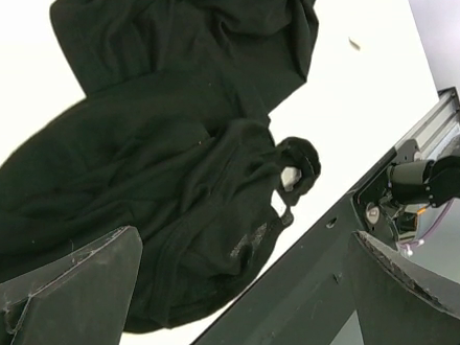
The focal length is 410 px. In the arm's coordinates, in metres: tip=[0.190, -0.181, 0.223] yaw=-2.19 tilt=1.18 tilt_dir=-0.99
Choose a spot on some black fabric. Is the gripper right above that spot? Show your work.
Black fabric: at (187, 35)
Spot straight below the gripper: (64, 244)
Error right in the image ≈ 0.084 m
Error up in the image ≈ 0.191 m
Image right, in the arm's axes = (cos(yaw), sin(yaw)) = (cos(-2.19), sin(-2.19)) = (-0.580, -0.814)
Image up, in the arm's axes = (-sin(yaw), cos(yaw)) = (0.814, -0.580)
Move = error right * image right + error up * image up = 0.084 * (-0.580, -0.814) + 0.191 * (0.814, -0.580) = (0.107, -0.179) m
Target = tip + move = (0.190, -0.181) + (0.107, -0.179) = (0.297, -0.360) m
Distance to move = sqrt(0.107^2 + (-0.179)^2) = 0.209 m
Lined up (within 0.02 m)? 0.209 >= 0.02, so no
